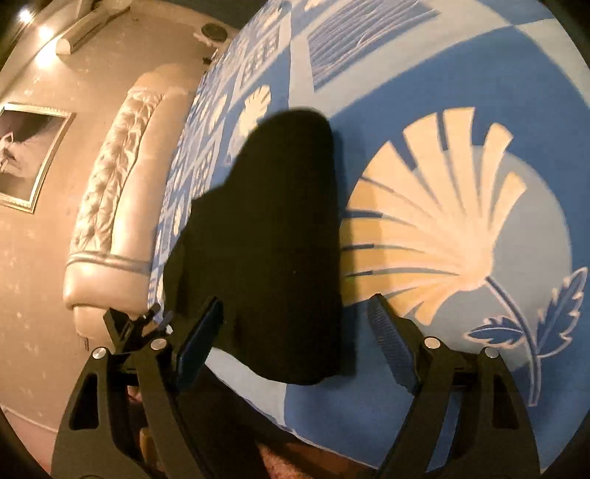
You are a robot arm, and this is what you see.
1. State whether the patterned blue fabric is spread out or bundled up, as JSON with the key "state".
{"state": "spread out"}
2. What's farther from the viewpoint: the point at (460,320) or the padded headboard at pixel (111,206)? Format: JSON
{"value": "padded headboard at pixel (111,206)"}
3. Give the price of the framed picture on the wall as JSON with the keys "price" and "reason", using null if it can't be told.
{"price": null, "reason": "The photo can't show what the framed picture cost."}
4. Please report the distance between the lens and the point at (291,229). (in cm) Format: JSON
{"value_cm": 12.5}
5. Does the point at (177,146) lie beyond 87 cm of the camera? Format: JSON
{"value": true}
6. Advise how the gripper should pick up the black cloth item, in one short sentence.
Pinch the black cloth firmly between the jaws and lift it slowly without snagging the patterned fabric underneath.
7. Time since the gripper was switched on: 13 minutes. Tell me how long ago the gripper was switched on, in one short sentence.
The gripper was switched on 13 minutes ago.
